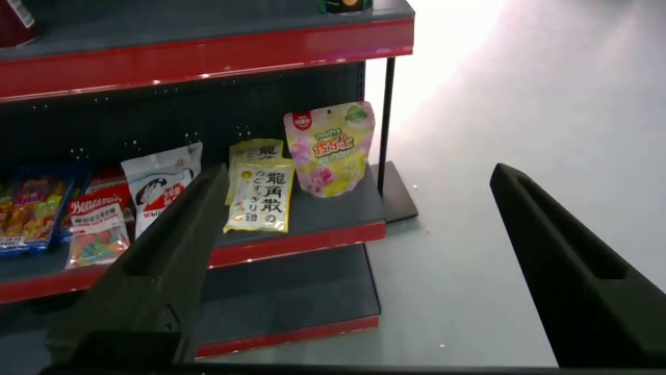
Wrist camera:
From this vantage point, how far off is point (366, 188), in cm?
About 78.1cm from the camera.
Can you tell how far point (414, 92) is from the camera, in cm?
It's roughly 182.0cm from the lens.
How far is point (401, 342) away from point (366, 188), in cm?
Estimated: 57.4cm.
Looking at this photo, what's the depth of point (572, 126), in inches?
The camera is 67.3in from point (572, 126).
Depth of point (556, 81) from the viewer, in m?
1.882m.
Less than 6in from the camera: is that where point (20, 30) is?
No
